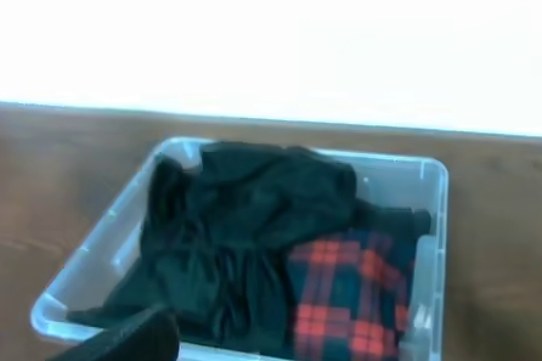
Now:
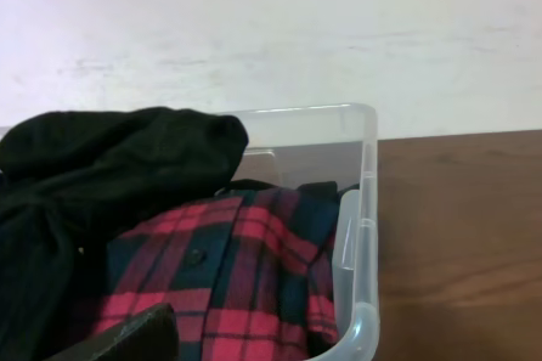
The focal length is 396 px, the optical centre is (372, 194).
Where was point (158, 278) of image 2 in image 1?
[322, 298]
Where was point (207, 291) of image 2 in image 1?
[348, 309]
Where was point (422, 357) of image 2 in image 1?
[452, 336]
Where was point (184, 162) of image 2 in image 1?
[321, 207]
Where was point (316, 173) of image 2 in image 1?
[398, 197]
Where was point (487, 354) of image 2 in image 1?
[492, 341]
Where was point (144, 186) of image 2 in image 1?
[303, 230]
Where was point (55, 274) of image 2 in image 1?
[278, 299]
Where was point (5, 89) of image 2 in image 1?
[148, 61]
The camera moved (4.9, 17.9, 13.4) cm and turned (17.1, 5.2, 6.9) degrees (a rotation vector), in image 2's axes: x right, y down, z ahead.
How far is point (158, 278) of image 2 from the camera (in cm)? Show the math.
Match in image 1: (322, 298)
Lens distortion: small
Corrected for the turn = (322, 298) rotated by (-17.1, -5.2, -6.9) degrees = (298, 451)
Disparity in y = 451 - 278 = 173 px
Pixels from centre = 451 - 194 = 257 px
Depth = (focal length * move down - pixels from centre * move ahead) / disparity = (396 * 17.9 - 257 * 13.4) / 173 = (7088.4 - 3443.8) / 173 = 3644.6 / 173 = 21.1 cm
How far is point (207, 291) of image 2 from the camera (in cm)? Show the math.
Match in image 1: (348, 309)
Lens distortion: small
Corrected for the turn = (348, 309) rotated by (-17.1, -5.2, -6.9) degrees = (329, 461)
Disparity in y = 461 - 291 = 170 px
Pixels from centre = 461 - 194 = 267 px
Depth = (focal length * move down - pixels from centre * move ahead) / disparity = (396 * 17.9 - 267 * 13.4) / 170 = (7088.4 - 3577.8) / 170 = 3510.6 / 170 = 20.7 cm
